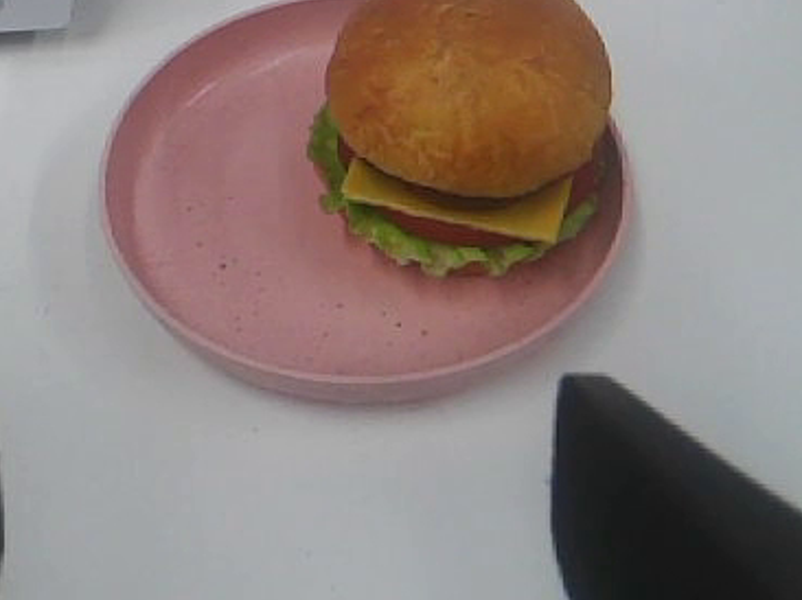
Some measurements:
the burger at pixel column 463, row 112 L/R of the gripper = right
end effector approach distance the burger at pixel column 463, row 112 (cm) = 26
